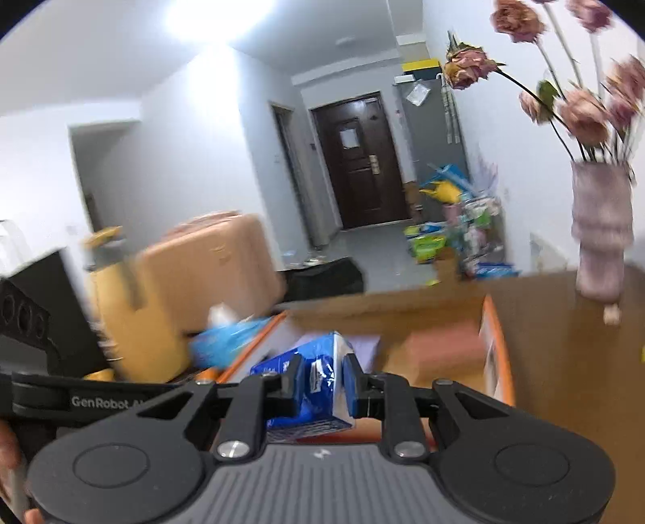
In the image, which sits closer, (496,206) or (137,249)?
(496,206)

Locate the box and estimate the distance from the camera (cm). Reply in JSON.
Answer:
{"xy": [490, 335], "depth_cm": 32.7}

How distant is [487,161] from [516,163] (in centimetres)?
63.1

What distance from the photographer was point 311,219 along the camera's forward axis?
385.6 cm

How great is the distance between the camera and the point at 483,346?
13.00 inches

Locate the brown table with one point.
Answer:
(585, 383)

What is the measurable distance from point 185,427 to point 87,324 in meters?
0.60

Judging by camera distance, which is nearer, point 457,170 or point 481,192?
point 481,192

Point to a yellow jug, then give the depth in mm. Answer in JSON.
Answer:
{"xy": [113, 290], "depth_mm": 427}

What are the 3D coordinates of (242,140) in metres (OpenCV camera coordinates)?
(-0.761, -1.399, 2.472)

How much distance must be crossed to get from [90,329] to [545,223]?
5.111 ft

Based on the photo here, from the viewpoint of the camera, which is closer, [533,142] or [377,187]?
[533,142]

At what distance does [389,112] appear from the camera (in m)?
3.80

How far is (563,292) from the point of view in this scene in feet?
1.38

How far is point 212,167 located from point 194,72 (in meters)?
1.11

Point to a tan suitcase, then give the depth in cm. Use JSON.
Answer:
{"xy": [210, 278], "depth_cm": 57.3}

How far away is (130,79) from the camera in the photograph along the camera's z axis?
2002 mm

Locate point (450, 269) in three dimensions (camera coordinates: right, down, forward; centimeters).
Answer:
(87.5, -15.0, 195.8)

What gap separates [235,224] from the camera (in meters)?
0.55

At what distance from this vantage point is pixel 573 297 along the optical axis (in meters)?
0.40

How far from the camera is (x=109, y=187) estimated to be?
3.09 meters
